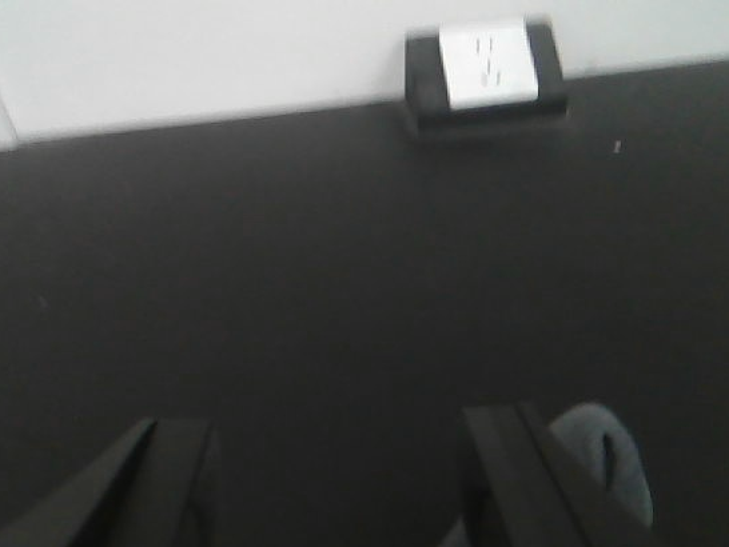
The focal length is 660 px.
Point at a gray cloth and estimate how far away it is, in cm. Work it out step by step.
Pixel: (588, 430)
Opposite edges: (569, 410), (650, 495)
Size in the image = √((650 − 569)² + (495 − 410)²) = 117 px
Real size ≈ 4.6 cm
Depth = focal length × real size / size in the image = 660 × 4.6 / 117 = 25.9 cm
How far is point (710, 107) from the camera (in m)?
0.645
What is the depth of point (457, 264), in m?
0.507
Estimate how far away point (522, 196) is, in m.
0.564
